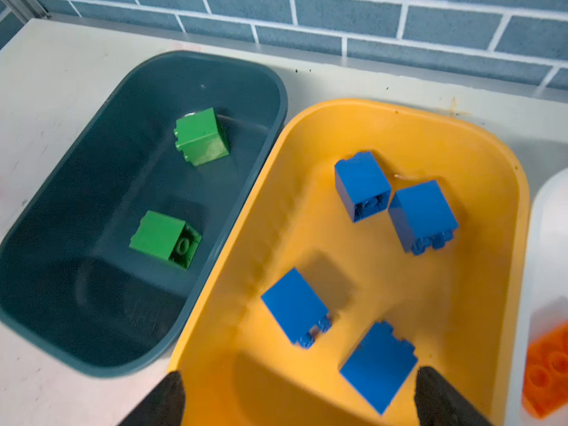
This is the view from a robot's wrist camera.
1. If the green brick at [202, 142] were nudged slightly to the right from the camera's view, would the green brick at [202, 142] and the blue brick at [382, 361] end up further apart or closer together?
Closer together
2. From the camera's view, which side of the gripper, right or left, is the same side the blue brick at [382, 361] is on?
Right
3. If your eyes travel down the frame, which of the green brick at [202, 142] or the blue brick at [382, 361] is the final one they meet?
The blue brick
